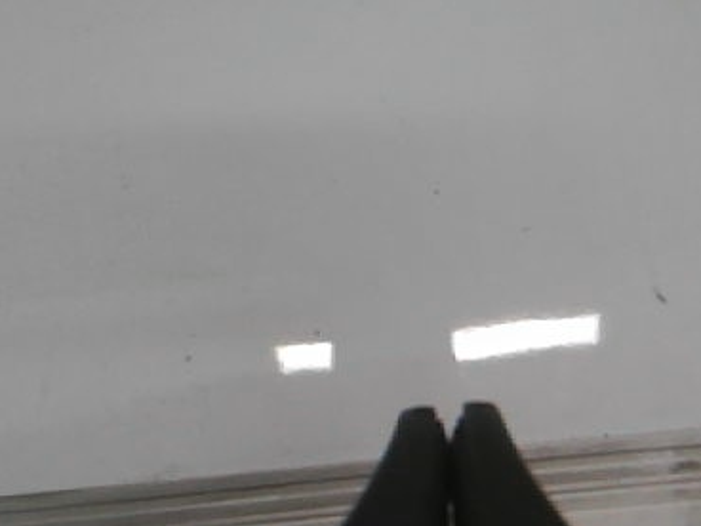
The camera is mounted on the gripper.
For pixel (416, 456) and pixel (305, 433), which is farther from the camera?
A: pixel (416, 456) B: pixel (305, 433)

B

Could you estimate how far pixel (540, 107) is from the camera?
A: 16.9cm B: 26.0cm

A

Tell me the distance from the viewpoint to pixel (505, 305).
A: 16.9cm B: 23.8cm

A

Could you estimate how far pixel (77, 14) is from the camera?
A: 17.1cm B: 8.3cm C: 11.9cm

A

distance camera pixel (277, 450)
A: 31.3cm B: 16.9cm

B

